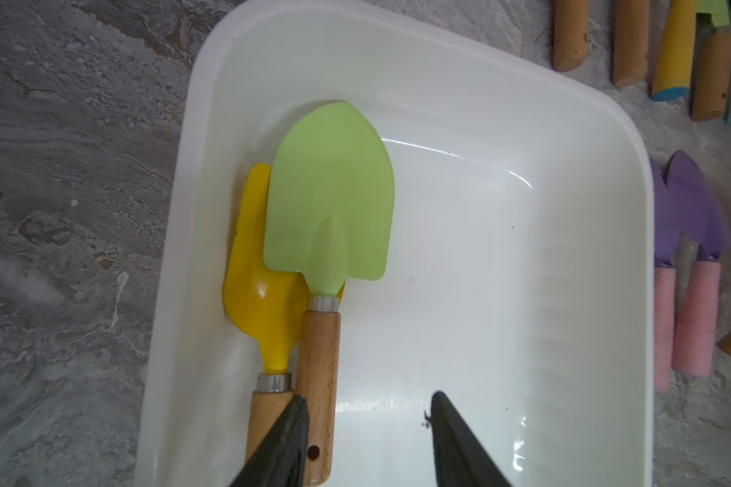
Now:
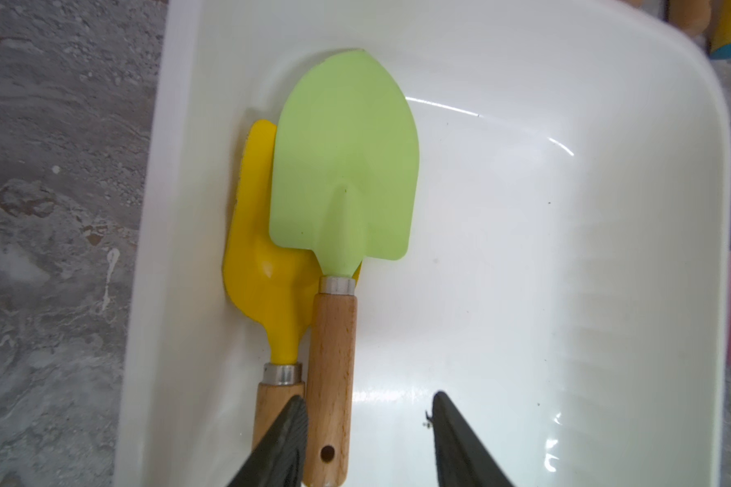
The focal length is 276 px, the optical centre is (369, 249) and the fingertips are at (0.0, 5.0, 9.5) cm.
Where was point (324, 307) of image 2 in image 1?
[311, 323]
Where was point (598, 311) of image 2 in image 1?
[556, 324]
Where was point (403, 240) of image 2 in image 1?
[381, 262]
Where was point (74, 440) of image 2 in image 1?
[82, 447]
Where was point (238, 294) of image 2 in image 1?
[235, 312]
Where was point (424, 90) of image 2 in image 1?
[400, 131]
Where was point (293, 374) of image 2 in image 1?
[283, 382]
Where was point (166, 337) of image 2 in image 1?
[180, 350]
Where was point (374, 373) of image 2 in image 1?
[356, 381]
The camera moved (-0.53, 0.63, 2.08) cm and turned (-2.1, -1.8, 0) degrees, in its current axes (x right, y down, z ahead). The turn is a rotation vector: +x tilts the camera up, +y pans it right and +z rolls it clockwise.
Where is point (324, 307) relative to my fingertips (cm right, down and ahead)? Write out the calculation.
In image 1: (311, 323)
Lens distortion: small
Without the rotation = (311, 323) rotated by (2.1, 1.8, 0) degrees = (320, 312)
Parallax in y = 312 - 307 = 5 px, too small to triangulate
Depth by eye ≈ 12.9 cm
Right of the camera ≈ -2.1 cm
Down from the camera ≈ 2.5 cm
Offset = (right, down, depth) - fingertips = (-2.1, 2.5, 12.9) - (0.0, 5.0, 9.5) = (-2.1, -2.5, 3.4) cm
Between the fingers? no
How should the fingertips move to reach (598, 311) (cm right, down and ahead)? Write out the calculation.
In image 1: (556, 324)
Lens distortion: small
Without the rotation = (556, 324) rotated by (2.1, 1.8, 0) degrees = (567, 315)
Parallax in x = 567 - 598 = -31 px
Pixels from centre = 567 - 369 = 198 px
Depth = (focal length · move right - pixels from centre · move ahead) / parallax = (276 · (-0.53) - 198 · 2.08) / (-31) = (-146.28 - 411.84) / (-31) = -558.12 / (-31) = 18.0 cm
Right of the camera ≈ 15.0 cm
Down from the camera ≈ 3.7 cm
Offset = (right, down, depth) - fingertips = (15.0, 3.7, 18.0) - (0.0, 5.0, 9.5) = (15.0, -1.3, 8.5) cm
Between the fingers? no
